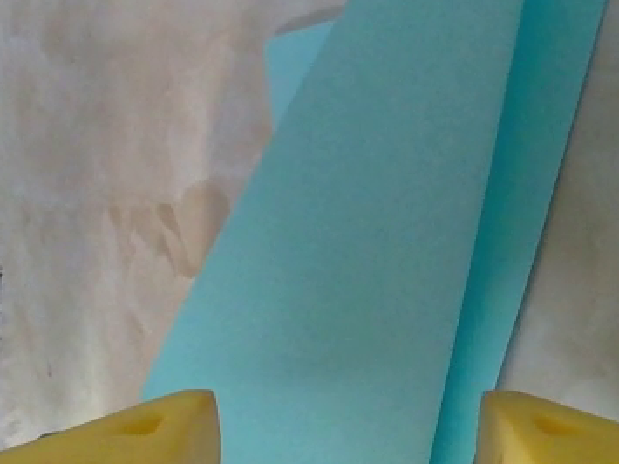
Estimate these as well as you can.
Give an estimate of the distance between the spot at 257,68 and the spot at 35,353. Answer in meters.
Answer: 0.217 meters
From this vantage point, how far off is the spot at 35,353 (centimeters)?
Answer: 31.8 centimeters
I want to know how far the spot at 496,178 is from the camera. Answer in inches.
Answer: 4.3 inches
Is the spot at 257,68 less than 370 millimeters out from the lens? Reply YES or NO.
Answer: YES
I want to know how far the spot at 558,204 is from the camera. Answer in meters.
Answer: 0.101 meters
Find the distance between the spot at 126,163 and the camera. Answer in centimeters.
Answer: 21.6 centimeters
